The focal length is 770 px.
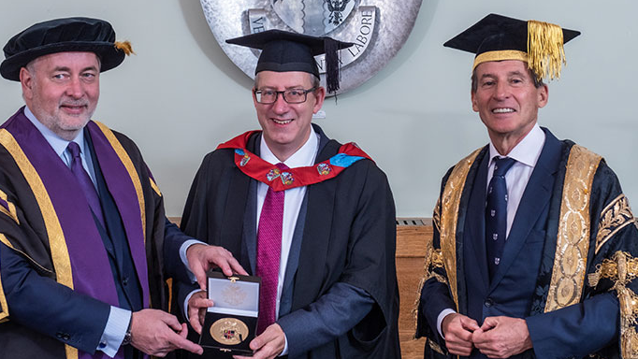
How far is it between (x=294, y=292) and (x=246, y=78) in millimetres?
1476

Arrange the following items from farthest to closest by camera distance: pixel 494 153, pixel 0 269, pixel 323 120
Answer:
pixel 323 120 → pixel 494 153 → pixel 0 269

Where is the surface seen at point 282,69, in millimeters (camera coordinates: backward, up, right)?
(-2506, 360, -118)

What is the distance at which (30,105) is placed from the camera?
2.35m

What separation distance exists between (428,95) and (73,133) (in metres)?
1.90

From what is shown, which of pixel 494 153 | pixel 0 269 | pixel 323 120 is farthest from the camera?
pixel 323 120

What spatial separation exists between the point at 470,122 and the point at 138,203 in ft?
6.02

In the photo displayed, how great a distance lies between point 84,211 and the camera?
7.51ft

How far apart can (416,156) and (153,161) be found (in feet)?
4.17

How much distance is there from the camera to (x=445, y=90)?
3.72m

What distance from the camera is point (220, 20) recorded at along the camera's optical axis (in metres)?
3.54

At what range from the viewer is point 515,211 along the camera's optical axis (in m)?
2.37

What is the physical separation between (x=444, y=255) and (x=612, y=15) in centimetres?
185

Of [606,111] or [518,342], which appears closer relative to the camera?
[518,342]

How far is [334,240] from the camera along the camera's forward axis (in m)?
2.52

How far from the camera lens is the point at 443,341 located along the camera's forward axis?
8.06ft

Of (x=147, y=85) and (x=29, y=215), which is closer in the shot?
(x=29, y=215)

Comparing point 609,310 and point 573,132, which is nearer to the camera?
point 609,310

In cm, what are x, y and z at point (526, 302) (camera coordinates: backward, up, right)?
(-231, -36, 61)

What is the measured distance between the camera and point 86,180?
2399mm

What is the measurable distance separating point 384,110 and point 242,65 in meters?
0.71

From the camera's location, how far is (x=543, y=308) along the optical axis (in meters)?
2.28

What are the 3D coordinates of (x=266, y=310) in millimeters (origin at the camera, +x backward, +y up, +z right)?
(-2472, -421, -170)
